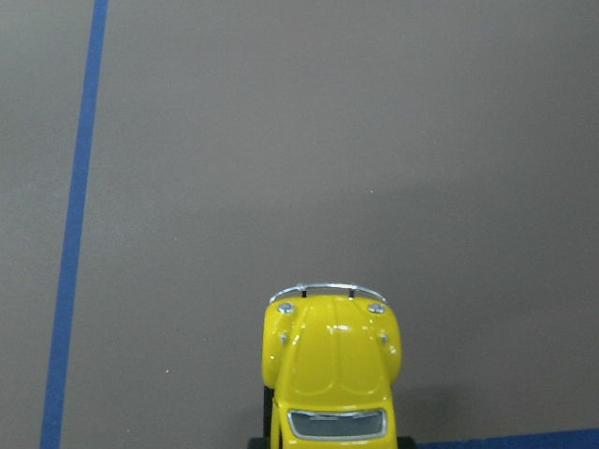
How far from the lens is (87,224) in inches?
10.61

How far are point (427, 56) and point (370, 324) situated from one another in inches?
8.06

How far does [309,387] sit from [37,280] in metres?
0.203

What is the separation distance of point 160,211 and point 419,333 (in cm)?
16.3

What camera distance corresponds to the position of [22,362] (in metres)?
0.243

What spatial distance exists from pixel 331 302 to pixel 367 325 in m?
0.014

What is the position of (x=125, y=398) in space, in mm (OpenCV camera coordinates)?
(-109, 89, 233)

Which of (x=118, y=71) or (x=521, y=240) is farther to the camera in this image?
(x=118, y=71)

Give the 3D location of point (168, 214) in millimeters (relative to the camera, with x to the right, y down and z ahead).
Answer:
(-100, -5, 268)

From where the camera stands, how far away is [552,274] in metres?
0.238

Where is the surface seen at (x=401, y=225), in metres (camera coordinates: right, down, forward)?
(0.034, 0.001, 0.255)

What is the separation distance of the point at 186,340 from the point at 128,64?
19.6cm

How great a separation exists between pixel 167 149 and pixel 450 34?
19.6 centimetres

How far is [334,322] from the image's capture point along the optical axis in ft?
0.485

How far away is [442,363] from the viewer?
227 mm

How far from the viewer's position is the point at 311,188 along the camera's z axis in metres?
0.267

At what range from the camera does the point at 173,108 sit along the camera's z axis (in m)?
0.295

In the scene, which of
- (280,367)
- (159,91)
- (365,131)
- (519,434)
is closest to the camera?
(280,367)

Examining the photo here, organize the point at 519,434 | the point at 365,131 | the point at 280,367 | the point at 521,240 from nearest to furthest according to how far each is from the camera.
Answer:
the point at 280,367 < the point at 519,434 < the point at 521,240 < the point at 365,131

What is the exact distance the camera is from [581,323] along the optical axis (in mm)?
229

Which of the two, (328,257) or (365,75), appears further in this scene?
(365,75)

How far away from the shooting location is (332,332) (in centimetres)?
14.6

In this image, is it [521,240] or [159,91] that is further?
[159,91]
